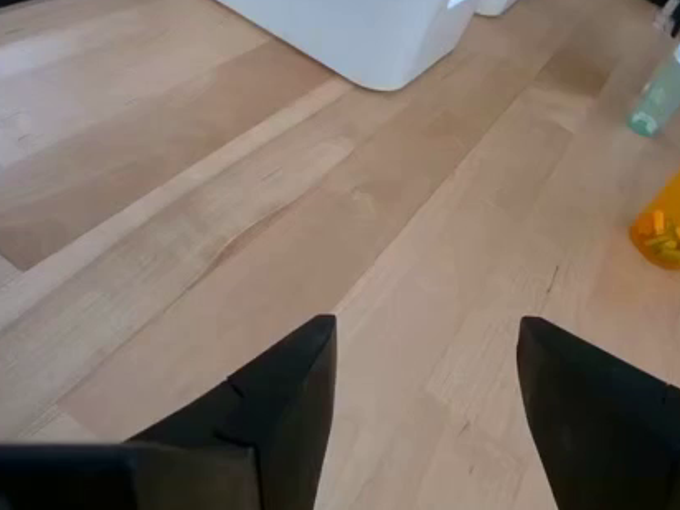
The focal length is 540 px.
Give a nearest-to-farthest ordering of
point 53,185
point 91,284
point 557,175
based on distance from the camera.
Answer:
point 91,284
point 53,185
point 557,175

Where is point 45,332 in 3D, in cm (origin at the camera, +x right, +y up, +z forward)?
(-9.7, -2.6, 18.3)

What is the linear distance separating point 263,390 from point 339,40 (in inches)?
10.69

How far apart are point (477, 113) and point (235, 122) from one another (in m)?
0.15

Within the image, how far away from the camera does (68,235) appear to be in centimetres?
20.9

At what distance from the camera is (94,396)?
0.17m

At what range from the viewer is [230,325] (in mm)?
199

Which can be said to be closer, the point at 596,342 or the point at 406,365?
the point at 406,365

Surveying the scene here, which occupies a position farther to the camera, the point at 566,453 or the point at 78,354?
the point at 78,354

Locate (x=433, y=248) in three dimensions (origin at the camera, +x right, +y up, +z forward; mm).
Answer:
(44, 3, 248)

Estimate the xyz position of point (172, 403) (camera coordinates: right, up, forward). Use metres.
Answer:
(-0.054, -0.048, 0.176)

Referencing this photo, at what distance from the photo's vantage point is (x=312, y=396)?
0.278 ft

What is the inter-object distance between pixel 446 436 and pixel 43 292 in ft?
0.49

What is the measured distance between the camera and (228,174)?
0.816ft

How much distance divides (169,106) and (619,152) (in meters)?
0.28

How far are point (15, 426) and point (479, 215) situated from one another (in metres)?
0.21

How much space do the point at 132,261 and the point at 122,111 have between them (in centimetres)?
9.0

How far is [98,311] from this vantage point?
0.19 metres

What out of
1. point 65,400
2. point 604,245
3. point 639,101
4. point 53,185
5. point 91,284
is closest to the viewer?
point 65,400

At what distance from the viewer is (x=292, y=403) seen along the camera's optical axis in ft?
0.24

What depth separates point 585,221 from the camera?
289 millimetres

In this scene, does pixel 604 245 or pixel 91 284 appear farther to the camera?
pixel 604 245

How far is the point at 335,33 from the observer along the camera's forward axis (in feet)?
1.00
